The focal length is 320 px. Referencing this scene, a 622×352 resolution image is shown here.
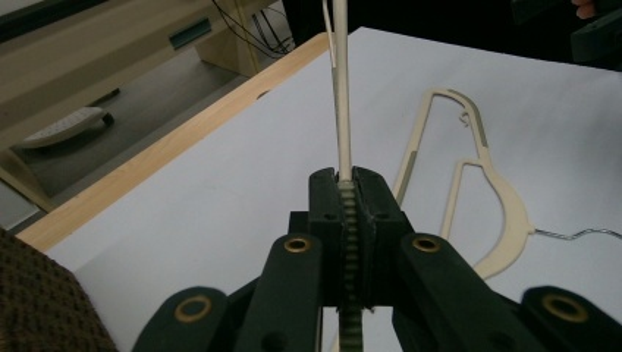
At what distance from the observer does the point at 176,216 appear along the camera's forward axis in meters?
0.372

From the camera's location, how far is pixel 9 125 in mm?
1112

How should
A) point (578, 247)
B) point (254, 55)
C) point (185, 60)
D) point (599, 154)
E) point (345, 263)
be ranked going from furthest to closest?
point (185, 60) → point (254, 55) → point (599, 154) → point (578, 247) → point (345, 263)

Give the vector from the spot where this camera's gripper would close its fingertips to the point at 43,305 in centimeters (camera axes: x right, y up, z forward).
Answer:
(-20.0, -8.5, 11.0)

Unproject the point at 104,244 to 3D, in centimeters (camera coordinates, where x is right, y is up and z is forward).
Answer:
(-23.6, -7.8, 36.0)

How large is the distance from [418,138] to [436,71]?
0.530ft

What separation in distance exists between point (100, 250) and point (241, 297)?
36.8cm

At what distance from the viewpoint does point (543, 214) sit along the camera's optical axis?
11.72 inches

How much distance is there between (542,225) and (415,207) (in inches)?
4.41

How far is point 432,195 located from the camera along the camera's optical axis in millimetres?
335

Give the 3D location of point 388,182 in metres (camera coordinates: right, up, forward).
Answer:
(0.085, -0.007, 0.357)

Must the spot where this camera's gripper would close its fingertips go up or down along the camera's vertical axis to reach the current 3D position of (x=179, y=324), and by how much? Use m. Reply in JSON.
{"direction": "down", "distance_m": 0.017}

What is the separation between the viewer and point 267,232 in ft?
1.104

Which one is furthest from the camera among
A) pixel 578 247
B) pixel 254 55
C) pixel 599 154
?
pixel 254 55

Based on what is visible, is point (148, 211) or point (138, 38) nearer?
point (148, 211)

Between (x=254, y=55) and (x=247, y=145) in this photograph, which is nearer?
(x=247, y=145)

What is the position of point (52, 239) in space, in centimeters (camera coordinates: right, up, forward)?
(-33.0, -8.1, 40.1)

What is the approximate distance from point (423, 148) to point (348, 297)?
0.330 metres

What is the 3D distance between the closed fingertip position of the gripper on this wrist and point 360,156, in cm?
28.5

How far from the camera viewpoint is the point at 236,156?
0.428 meters

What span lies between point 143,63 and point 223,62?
633 mm

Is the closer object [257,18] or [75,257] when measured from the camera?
[75,257]

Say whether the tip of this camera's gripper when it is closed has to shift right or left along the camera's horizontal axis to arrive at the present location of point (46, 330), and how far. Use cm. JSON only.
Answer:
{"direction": "left", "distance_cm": 17.8}

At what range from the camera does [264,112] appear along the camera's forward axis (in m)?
0.489

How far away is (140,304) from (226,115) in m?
0.324

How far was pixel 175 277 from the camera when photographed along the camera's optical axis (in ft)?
1.039

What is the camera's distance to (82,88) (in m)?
1.236
